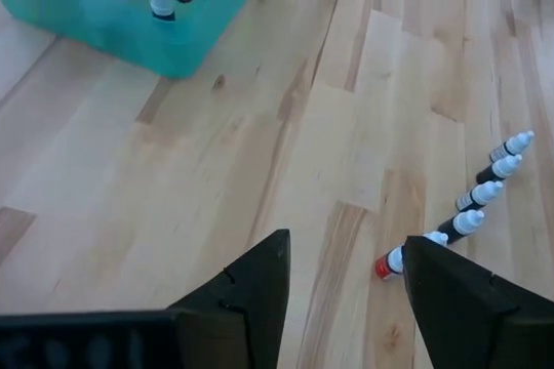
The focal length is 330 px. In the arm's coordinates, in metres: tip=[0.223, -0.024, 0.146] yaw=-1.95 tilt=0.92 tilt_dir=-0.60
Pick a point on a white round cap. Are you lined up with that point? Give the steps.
White round cap: pixel (468, 220)
Where the gripper would land if it went straight down: (278, 319)
Gap right in the image ≈ 0.139 m
Gap up in the image ≈ 0.072 m
Image right, in the arm's axes = (cos(yaw), sin(yaw)) = (cos(-1.95), sin(-1.95)) = (-0.370, -0.929)
Image up, in the arm's axes = (-sin(yaw), cos(yaw)) = (0.929, -0.370)
Move = gap right * image right + gap up * image up = 0.139 * (-0.370, -0.929) + 0.072 * (0.929, -0.370) = (0.015, -0.156) m
New position = tip + move = (0.223, -0.024) + (0.015, -0.156) = (0.238, -0.180) m
Length of the move = sqrt(0.015^2 + (-0.156)^2) = 0.157 m
Lined up (within 0.02 m)? 0.157 >= 0.02, so no
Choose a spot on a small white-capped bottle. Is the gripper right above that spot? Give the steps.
Small white-capped bottle: pixel (503, 168)
Where the gripper would land if it went straight down: (278, 319)
Gap right in the image ≈ 0.195 m
Gap up in the image ≈ 0.133 m
Image right, in the arm's axes = (cos(yaw), sin(yaw)) = (cos(-1.95), sin(-1.95)) = (-0.370, -0.929)
Image up, in the arm's axes = (-sin(yaw), cos(yaw)) = (0.929, -0.370)
Move = gap right * image right + gap up * image up = 0.195 * (-0.370, -0.929) + 0.133 * (0.929, -0.370) = (0.051, -0.230) m
New position = tip + move = (0.223, -0.024) + (0.051, -0.230) = (0.274, -0.254) m
Length of the move = sqrt(0.051^2 + (-0.230)^2) = 0.236 m
Lined up (within 0.02 m)? 0.236 >= 0.02, so no
